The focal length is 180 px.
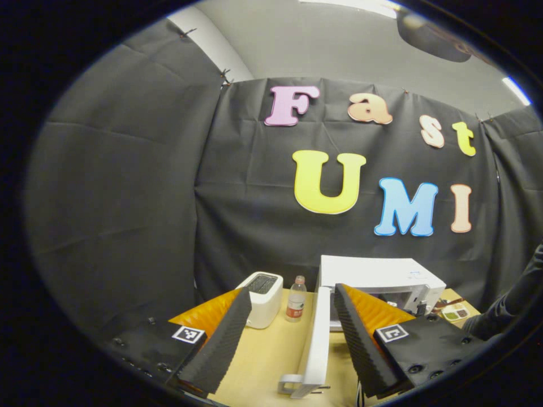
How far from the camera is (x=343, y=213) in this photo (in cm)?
80.5

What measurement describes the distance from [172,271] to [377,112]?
142.1 centimetres

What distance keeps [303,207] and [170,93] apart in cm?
92.5

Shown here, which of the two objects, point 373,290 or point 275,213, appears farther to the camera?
point 275,213

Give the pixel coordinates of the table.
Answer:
[264,362]

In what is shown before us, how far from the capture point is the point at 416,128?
688 mm

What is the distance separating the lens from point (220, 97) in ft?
2.988

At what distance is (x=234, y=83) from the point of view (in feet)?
2.999

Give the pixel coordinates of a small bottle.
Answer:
(297,291)

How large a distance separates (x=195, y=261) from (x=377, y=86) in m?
1.627

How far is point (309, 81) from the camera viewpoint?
86.6 cm

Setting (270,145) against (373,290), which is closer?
(373,290)

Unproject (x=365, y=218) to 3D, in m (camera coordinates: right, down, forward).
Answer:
(0.453, 0.082, 0.787)

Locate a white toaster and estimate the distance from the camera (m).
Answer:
[262, 297], 0.501 m

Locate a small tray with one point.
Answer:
(457, 311)

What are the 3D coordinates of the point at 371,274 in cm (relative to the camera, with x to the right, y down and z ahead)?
(32.6, 26.8, 48.8)

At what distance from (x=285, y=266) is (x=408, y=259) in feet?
1.891

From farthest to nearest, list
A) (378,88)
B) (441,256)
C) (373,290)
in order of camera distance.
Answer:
(378,88) > (441,256) > (373,290)

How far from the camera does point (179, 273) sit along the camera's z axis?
75.4cm

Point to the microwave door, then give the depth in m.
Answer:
(318, 339), 0.241 m

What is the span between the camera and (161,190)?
0.680 meters

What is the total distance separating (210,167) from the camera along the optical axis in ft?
2.892

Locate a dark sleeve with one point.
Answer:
(519,293)
